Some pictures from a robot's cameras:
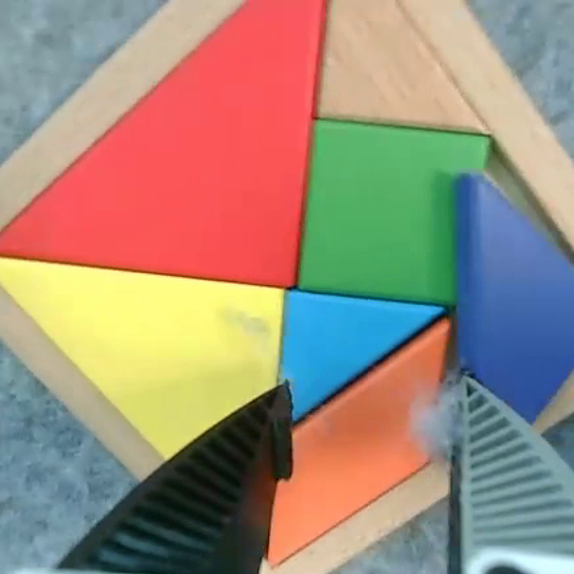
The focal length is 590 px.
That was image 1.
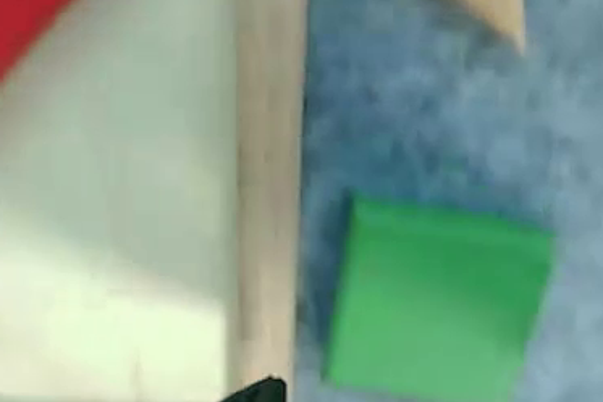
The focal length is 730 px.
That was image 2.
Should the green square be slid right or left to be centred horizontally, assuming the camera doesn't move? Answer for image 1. left
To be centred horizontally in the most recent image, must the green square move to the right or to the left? left
